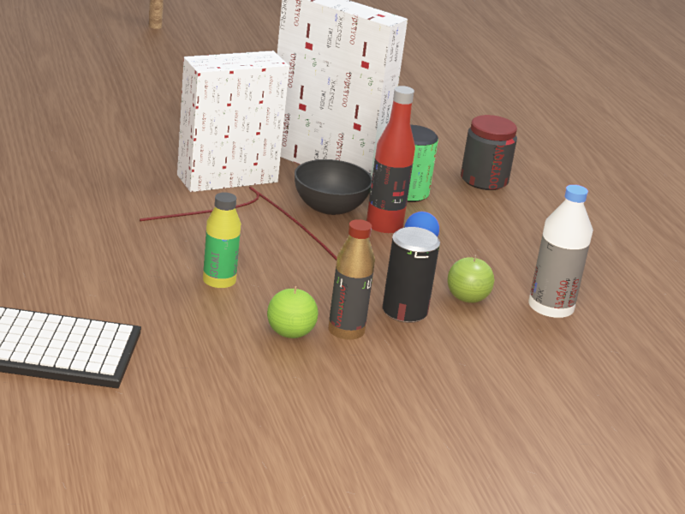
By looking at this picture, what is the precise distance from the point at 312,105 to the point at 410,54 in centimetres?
64.3

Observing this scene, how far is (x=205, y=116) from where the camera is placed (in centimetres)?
208.5

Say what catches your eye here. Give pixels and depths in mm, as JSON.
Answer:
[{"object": "box", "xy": [231, 120], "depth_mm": 2111}, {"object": "bowl", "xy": [332, 182], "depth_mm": 2186}]

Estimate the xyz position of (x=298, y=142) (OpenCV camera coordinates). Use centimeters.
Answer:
(-7.5, -19.4, 226.2)

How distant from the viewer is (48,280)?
6.107 ft

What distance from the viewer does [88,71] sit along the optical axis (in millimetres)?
2529

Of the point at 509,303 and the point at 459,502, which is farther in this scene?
the point at 509,303

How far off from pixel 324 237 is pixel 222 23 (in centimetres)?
93.6

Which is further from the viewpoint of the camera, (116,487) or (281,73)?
(281,73)

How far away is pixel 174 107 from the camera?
7.965 ft

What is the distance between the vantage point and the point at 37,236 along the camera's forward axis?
196.4cm

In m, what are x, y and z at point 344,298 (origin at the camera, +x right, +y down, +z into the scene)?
(0.003, 0.056, 1.786)

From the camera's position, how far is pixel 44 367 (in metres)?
1.656

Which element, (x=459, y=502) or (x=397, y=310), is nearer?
(x=459, y=502)

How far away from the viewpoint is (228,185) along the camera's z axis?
2169mm

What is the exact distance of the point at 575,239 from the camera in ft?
6.126

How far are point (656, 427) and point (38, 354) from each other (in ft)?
2.610

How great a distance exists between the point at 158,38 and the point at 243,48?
17.4cm
